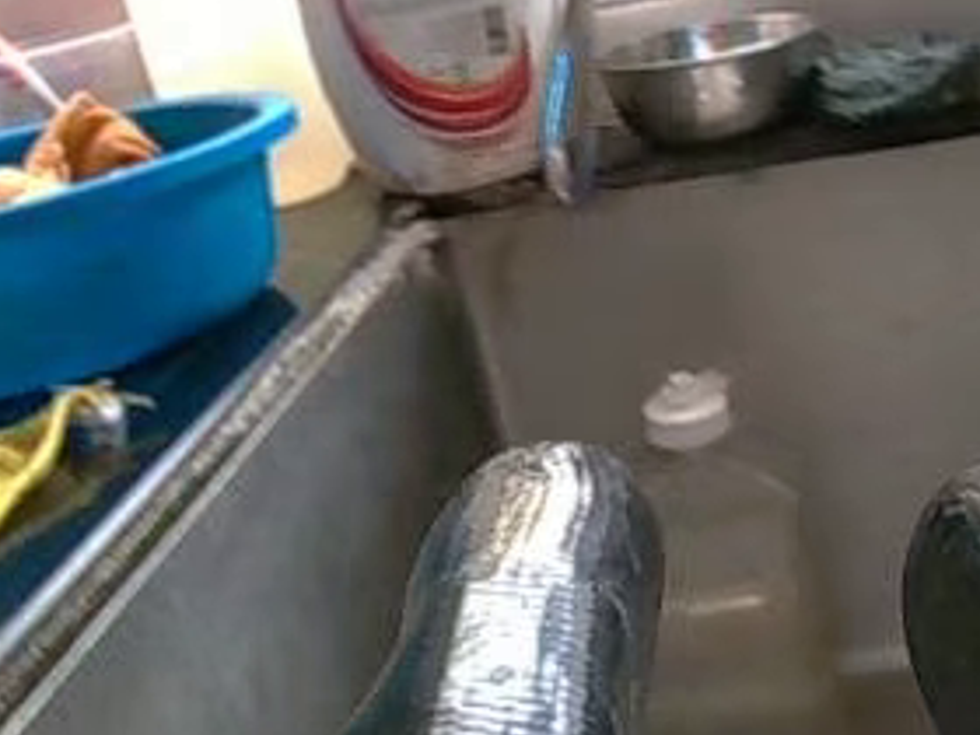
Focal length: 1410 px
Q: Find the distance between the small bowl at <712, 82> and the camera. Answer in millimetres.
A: 501 millimeters.
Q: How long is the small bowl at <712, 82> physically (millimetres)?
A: 74 millimeters.
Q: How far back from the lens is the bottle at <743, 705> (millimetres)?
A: 530 millimeters.
